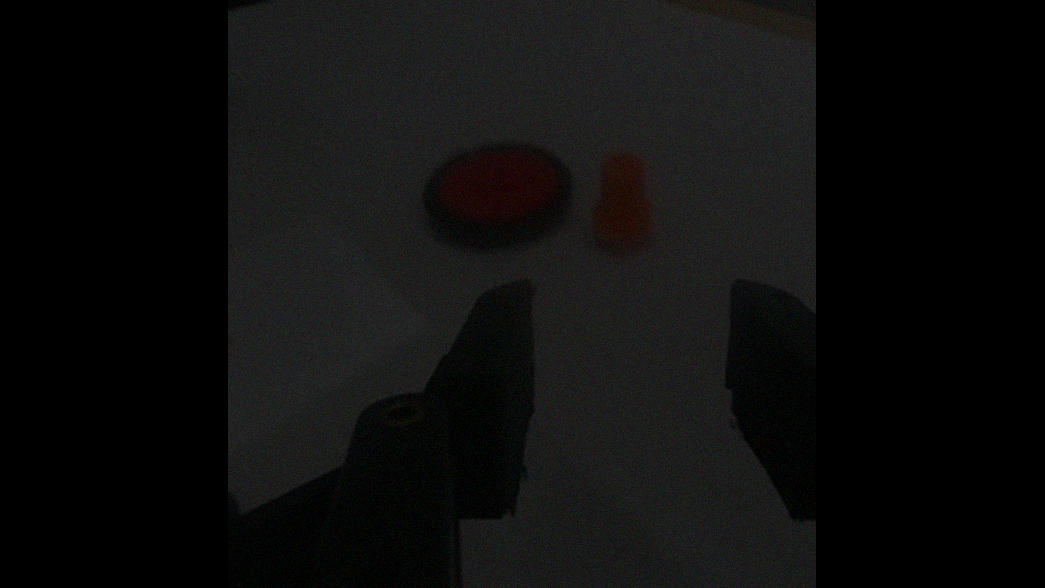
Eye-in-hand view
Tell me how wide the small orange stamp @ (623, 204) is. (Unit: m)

about 0.023 meters

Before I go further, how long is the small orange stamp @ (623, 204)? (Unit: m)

about 0.041 meters

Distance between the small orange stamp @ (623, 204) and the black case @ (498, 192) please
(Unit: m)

about 0.060 meters

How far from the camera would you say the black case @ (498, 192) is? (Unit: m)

about 0.241 meters

